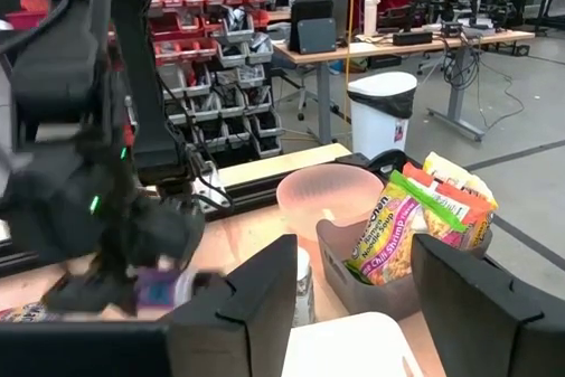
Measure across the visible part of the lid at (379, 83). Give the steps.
Actual size ≈ 40.5 cm
Edge pixels: (349, 83), (416, 83)
Apparent size = 416 − 349 = 67 px
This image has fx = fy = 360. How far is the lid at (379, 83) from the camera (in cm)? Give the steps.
Depth = focal length × actual size / apparent size = 360 × 40.5 / 67 = 217.6 cm
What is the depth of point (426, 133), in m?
3.008
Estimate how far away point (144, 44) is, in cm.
46.7
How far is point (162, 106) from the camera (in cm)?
51.3
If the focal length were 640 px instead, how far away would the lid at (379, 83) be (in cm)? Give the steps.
Depth = focal length × actual size / apparent size = 640 × 40.5 / 67 = 386.9 cm
